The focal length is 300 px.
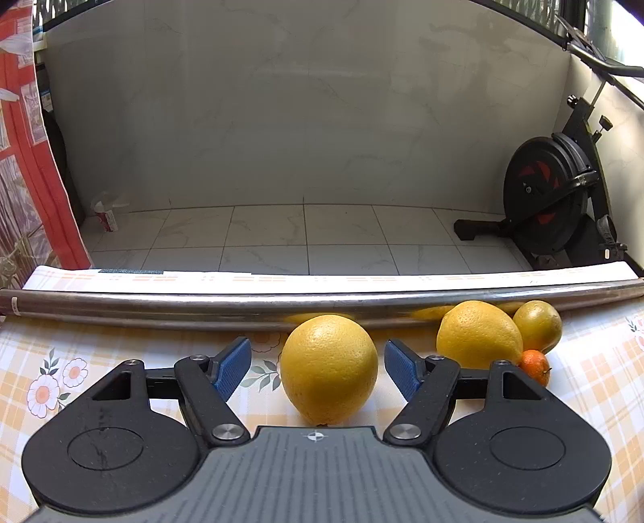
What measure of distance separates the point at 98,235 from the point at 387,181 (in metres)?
1.278

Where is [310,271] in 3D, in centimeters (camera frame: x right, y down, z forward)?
(-1.9, -0.3, 97.9)

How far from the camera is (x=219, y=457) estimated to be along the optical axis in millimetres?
50

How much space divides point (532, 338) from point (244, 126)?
1.103 m

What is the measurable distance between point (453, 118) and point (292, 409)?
1.227 metres

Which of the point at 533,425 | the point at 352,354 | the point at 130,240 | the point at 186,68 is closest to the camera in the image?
the point at 533,425

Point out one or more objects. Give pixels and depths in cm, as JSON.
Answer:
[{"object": "long steel tube", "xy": [241, 308], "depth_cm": 20.2}, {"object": "big yellow citrus", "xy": [329, 368], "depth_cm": 14.4}, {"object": "exercise bike", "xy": [551, 201], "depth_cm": 82.1}, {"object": "small mandarin", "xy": [535, 366], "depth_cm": 16.2}]

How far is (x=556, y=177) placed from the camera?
0.791 metres

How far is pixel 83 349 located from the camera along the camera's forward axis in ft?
0.596

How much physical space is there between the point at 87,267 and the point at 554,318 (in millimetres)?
933

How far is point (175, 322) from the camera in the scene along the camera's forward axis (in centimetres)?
19.8

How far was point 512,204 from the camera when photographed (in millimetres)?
1049

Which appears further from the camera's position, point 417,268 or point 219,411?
point 417,268

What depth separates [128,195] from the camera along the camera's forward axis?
3.687 feet

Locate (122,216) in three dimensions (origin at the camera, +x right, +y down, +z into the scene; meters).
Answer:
(-0.883, -0.254, 1.153)

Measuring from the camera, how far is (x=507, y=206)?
3.543ft

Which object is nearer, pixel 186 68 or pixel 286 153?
pixel 186 68

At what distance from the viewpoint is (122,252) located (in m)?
0.990
